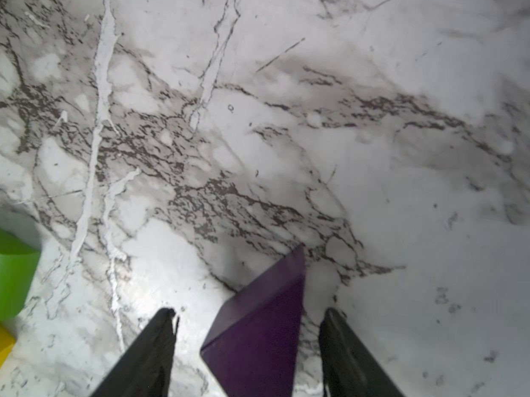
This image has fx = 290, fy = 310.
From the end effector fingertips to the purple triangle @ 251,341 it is 0.6in.
